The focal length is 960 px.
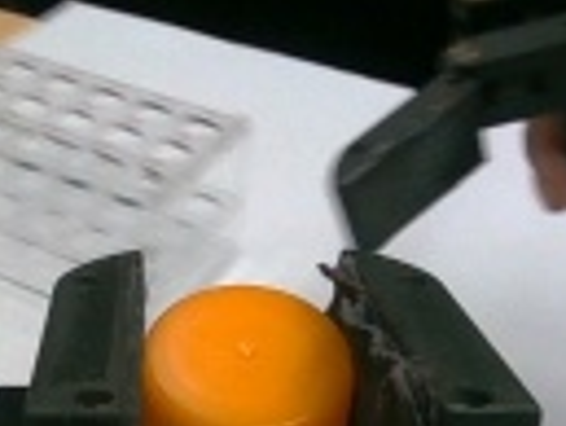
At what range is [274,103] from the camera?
0.58 meters

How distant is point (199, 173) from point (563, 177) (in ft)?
0.55

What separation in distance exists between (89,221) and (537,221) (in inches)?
9.33

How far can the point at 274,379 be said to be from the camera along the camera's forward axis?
8.9 cm

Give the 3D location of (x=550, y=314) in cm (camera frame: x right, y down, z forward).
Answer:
(11.6, 4.6, 43.8)

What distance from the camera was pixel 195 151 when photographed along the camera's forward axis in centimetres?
38.9

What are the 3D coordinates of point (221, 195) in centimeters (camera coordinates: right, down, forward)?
(-2.9, -0.7, 42.9)

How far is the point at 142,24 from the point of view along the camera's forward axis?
648mm

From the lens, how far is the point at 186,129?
1.336 ft

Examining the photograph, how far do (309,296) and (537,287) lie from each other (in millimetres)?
107

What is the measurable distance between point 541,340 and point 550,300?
0.097ft

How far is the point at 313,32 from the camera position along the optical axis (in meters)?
1.08

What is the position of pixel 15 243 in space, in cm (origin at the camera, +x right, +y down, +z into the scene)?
(-12.4, 1.4, 42.8)

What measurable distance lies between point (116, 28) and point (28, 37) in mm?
59

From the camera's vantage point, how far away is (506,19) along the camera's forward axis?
24.5cm

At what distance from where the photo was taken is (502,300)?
17.41 inches

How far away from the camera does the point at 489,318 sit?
0.43 meters
